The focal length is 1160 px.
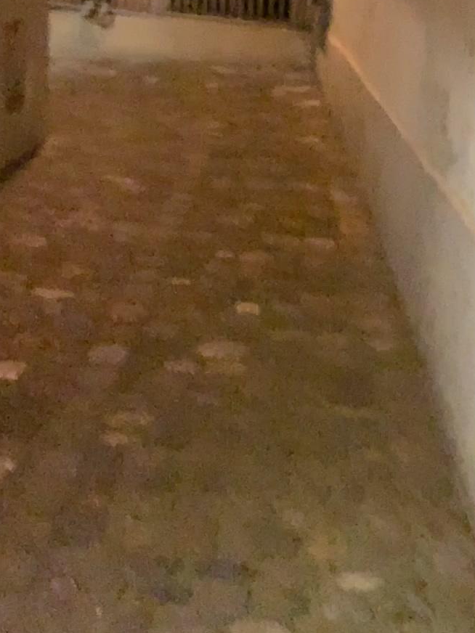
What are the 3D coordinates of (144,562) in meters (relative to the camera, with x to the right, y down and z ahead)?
(-0.15, 0.41, 2.02)

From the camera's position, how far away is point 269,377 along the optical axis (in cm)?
263

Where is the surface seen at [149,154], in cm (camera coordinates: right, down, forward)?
(-32, -58, 412)

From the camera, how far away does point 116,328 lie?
2.82 meters

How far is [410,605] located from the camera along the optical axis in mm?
1932

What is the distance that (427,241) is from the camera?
105 inches

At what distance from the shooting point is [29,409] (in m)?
2.46

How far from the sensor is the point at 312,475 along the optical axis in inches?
89.7

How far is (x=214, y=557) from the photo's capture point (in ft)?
6.70

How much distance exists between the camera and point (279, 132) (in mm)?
4454

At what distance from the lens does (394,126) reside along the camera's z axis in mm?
3199
